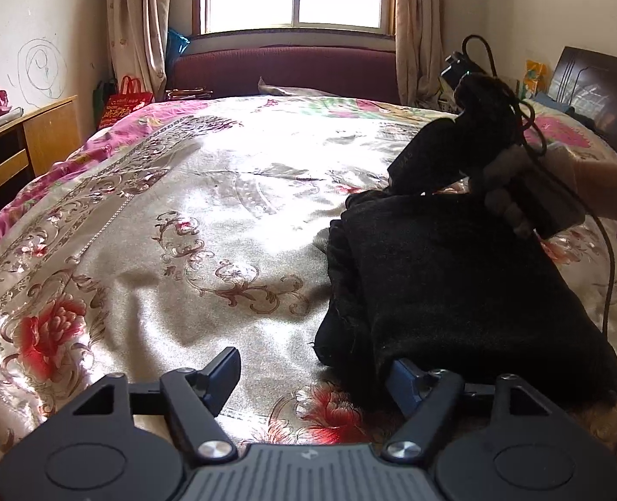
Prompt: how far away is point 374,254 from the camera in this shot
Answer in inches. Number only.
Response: 8.7

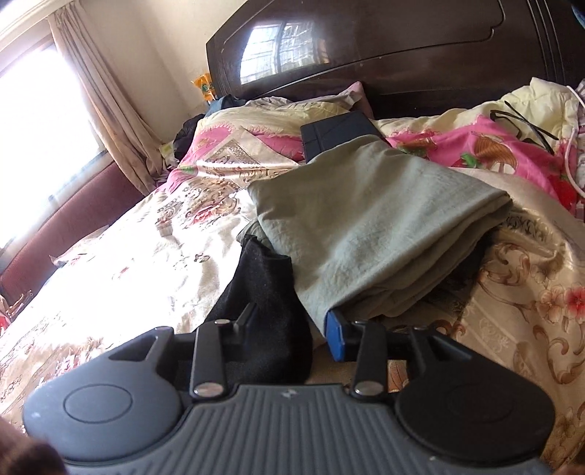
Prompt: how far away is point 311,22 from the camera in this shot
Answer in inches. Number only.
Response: 24.1

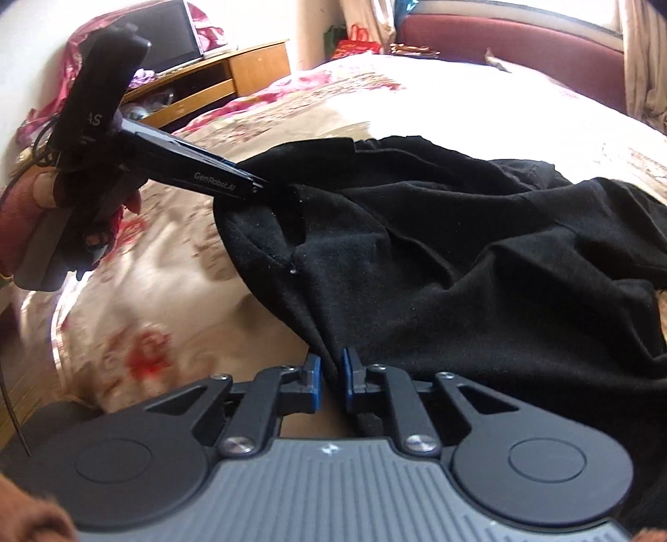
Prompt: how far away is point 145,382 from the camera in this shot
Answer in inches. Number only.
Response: 7.5

